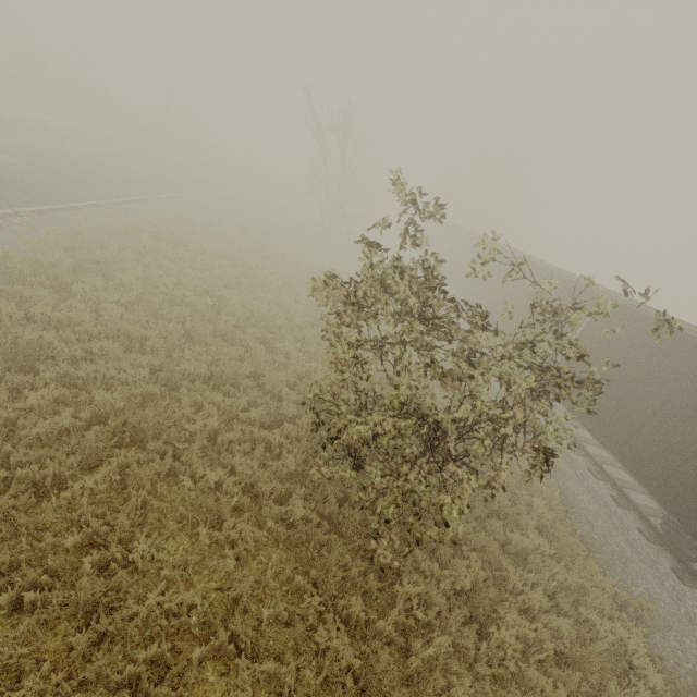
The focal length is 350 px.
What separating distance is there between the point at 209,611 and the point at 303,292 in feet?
43.4

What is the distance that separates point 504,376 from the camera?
452 centimetres

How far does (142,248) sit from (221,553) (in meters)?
12.0

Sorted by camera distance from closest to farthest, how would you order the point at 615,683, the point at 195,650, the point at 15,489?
the point at 195,650 → the point at 15,489 → the point at 615,683

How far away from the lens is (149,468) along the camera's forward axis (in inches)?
216

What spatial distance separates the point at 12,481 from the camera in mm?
5160

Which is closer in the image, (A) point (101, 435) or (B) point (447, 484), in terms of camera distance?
(B) point (447, 484)

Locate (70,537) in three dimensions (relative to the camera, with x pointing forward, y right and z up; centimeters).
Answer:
(457, -365, -248)

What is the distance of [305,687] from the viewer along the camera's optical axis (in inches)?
172

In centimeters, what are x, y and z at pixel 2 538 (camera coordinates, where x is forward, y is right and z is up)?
(455, -451, -248)

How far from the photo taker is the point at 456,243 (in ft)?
85.7

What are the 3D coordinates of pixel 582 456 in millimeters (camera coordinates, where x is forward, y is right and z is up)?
(11664, 7819, -3627)

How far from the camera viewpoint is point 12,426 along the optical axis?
581 centimetres

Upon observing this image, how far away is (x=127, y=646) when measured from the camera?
412 centimetres

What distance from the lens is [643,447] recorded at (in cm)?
920

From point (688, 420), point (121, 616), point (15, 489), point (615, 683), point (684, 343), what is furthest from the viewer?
point (684, 343)

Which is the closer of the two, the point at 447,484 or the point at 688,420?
the point at 447,484

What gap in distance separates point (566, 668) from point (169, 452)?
24.6 ft

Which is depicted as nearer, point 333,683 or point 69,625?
point 69,625

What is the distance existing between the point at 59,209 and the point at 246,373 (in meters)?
11.7
